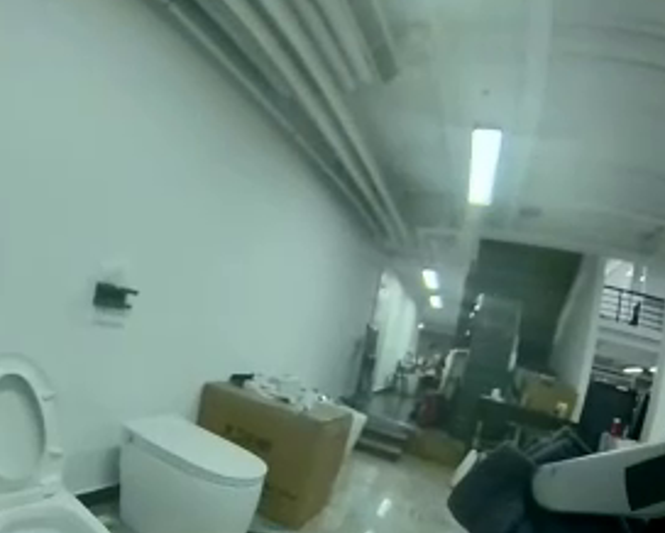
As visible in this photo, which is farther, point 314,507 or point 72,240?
point 314,507

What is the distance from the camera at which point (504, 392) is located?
413.8cm

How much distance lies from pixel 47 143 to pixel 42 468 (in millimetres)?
1204

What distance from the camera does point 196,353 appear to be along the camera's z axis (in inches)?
79.71

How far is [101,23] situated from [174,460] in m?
1.917

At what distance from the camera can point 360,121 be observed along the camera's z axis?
2.964 meters

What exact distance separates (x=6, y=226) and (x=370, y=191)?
10.323ft

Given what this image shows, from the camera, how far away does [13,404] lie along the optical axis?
0.773 meters

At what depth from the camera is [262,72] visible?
2327 mm

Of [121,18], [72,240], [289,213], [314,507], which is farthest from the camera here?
[289,213]

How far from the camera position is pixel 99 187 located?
1.388 m

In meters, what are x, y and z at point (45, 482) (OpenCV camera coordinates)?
(-0.859, 0.638, 0.769)

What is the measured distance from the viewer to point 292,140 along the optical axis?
293.5 cm

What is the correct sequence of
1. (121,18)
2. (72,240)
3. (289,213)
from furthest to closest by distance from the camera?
(289,213) > (121,18) > (72,240)

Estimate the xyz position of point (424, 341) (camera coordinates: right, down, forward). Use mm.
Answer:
(1253, 969, 5022)

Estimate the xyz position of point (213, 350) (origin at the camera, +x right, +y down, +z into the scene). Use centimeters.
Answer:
(-72.8, 51.5, 217.6)

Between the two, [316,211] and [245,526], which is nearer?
[245,526]

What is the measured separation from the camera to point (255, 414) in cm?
192.8

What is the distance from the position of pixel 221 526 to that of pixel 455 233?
438.2cm

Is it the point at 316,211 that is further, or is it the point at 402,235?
the point at 402,235

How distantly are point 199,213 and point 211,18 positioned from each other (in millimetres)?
1101

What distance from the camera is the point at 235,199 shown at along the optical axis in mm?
2310

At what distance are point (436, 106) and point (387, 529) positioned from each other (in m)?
2.960
